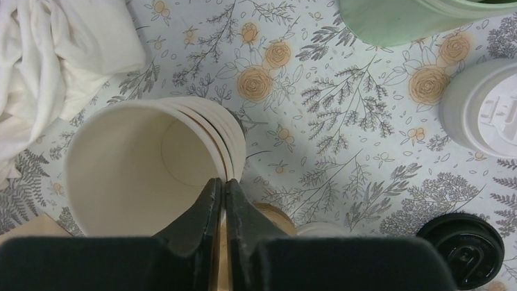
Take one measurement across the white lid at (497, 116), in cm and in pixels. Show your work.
Real size ~ 6.0 cm
Endpoints: (497, 85), (497, 151)
Size in pixels = 151 - 85 = 66 px
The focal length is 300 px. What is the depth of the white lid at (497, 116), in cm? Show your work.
Distance = focal length * real size / size in pixels = 300 * 6.0 / 66 = 27.3 cm
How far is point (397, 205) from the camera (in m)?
0.340
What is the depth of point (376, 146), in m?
0.332
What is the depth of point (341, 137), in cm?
33.6
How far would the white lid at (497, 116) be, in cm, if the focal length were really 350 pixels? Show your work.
Distance = focal length * real size / size in pixels = 350 * 6.0 / 66 = 31.8 cm
